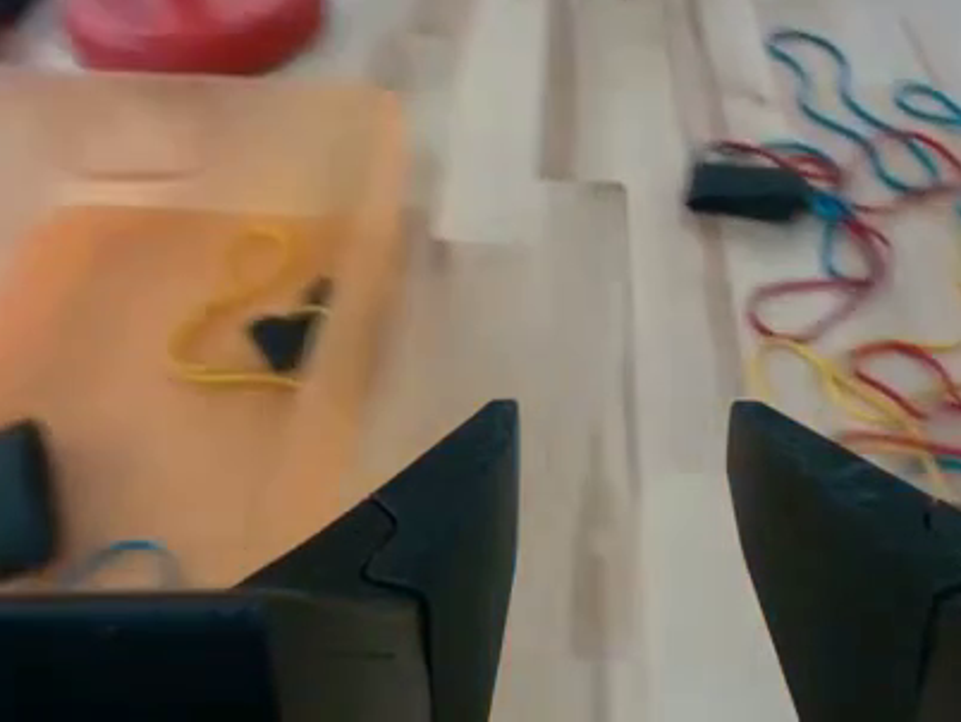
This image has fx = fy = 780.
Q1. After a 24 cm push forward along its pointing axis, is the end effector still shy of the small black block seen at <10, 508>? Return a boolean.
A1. false

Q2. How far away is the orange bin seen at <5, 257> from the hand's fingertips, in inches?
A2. 13.1 in.

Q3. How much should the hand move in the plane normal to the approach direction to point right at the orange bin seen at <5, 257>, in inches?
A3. The in-plane displacement from the gripper axis to the orange bin seen at <5, 257> amounts to 9.8 in to the left and 1.6 in down.

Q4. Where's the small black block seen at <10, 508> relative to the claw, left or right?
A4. Easy: left.

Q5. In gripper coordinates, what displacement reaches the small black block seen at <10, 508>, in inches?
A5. Shift 7.0 in to the left, 3.4 in down and 4.0 in forward.

